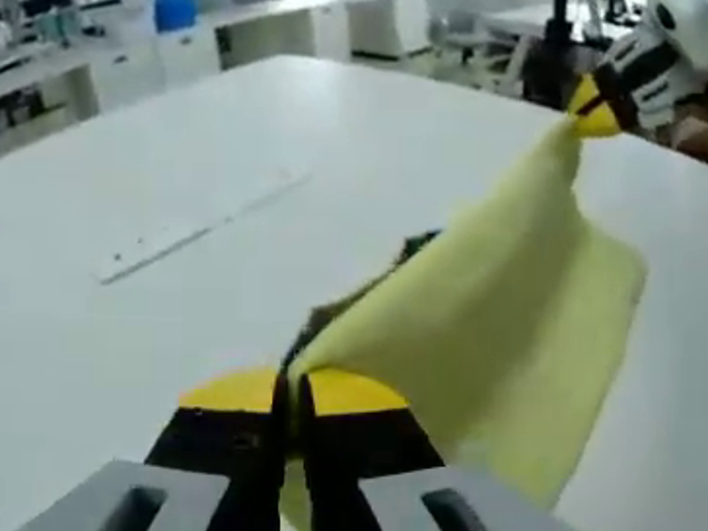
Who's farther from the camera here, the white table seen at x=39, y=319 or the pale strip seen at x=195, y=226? The pale strip is more distant.
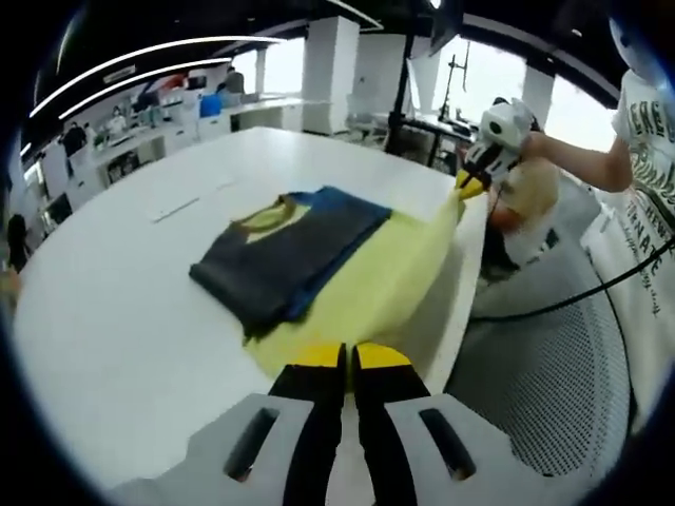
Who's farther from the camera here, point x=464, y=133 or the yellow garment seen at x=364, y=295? Point x=464, y=133 is more distant.
